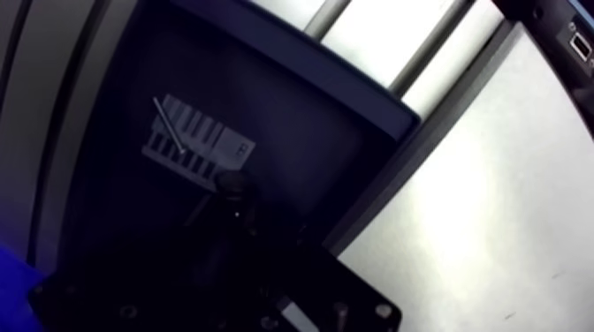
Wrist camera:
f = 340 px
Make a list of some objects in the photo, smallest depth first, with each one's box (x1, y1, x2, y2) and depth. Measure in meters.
metal rod: [153, 97, 187, 155]; 0.153 m
metal rod: [388, 0, 475, 97]; 0.155 m

